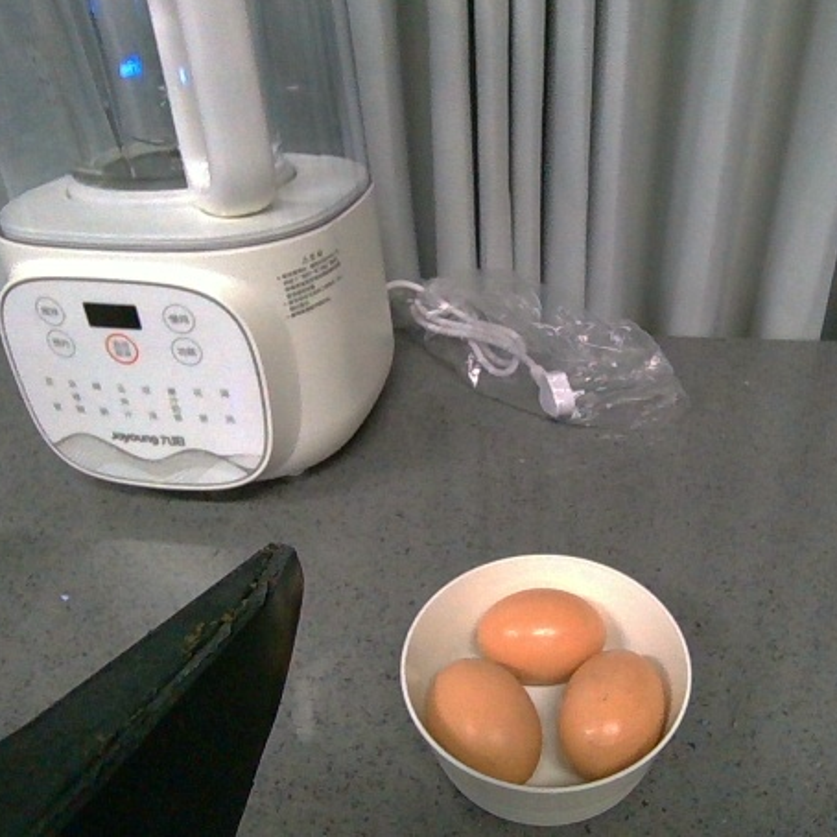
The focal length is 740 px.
Q1. Please state which is smaller in reality, the egg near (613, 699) or the white bowl near (555, 799).
A1. The egg.

Q2. What displacement of the white bowl near (555, 799), in camera-frame left/right, up/down and forward/back, would make it coincide with the egg near (613, 699)? In centimeters, please. Roughly is fine.
A2. 2 cm right, 3 cm up, 2 cm forward.

